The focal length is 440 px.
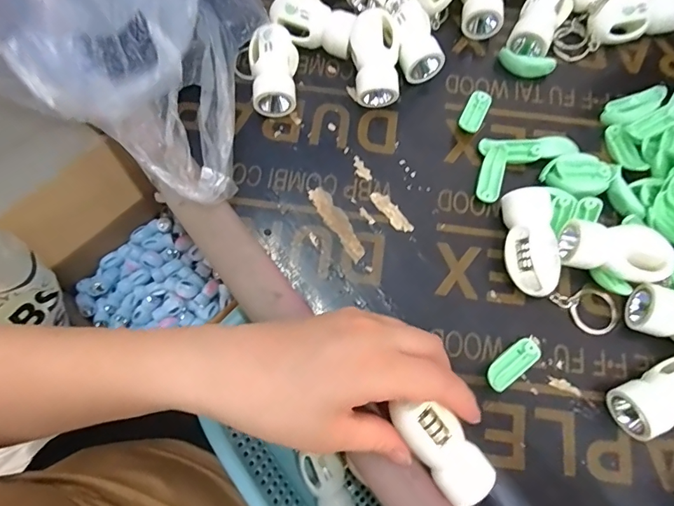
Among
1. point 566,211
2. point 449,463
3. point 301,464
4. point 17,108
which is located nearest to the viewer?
point 449,463

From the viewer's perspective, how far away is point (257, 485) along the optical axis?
32.7 cm

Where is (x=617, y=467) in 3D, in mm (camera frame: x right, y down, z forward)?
(166, 127, 259)

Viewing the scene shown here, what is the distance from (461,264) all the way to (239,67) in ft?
0.72

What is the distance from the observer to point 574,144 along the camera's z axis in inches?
12.19

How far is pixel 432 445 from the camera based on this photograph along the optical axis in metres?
0.23

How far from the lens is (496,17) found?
32.8cm

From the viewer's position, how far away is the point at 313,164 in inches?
12.36

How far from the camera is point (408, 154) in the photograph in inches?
12.56

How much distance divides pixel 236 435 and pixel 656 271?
12.37 inches

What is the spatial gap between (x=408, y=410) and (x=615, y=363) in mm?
146

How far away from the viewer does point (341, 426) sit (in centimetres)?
21.5

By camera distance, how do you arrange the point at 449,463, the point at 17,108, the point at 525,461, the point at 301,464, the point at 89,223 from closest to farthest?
1. the point at 449,463
2. the point at 525,461
3. the point at 301,464
4. the point at 89,223
5. the point at 17,108

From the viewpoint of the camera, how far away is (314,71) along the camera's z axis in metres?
0.34

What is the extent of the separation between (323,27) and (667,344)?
1.029 feet

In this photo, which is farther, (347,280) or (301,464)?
(301,464)

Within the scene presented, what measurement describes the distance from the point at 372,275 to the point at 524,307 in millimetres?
101

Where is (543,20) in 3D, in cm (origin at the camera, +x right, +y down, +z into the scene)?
(15.4, -17.4, 32.7)

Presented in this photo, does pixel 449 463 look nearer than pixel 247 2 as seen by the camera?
Yes

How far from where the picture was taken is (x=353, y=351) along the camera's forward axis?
0.676ft

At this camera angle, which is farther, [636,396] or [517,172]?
[517,172]

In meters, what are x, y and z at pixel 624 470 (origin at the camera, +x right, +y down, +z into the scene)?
(0.170, 0.128, 0.258)

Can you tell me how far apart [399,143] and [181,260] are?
0.70 m
